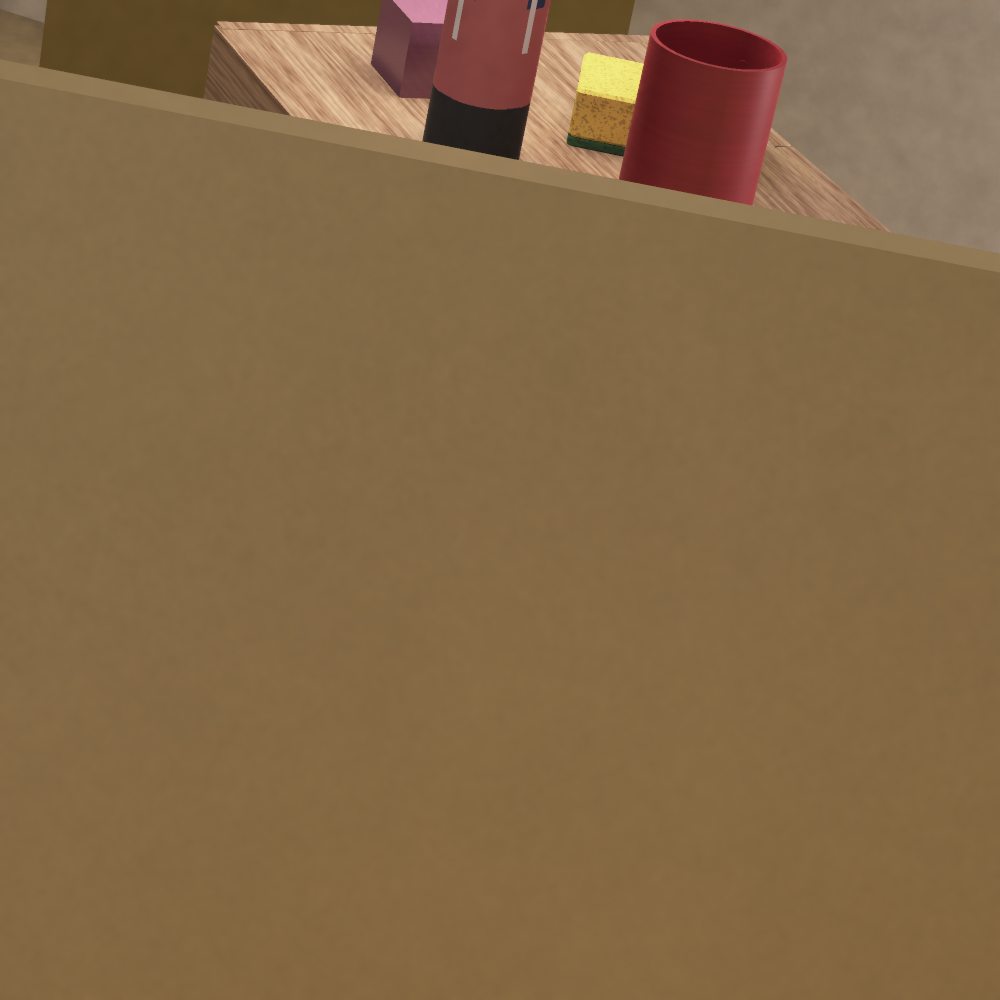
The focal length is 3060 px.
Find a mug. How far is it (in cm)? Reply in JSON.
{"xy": [704, 110], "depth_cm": 175.7}
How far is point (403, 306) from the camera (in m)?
1.200
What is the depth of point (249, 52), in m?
1.943
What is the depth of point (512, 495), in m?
1.235
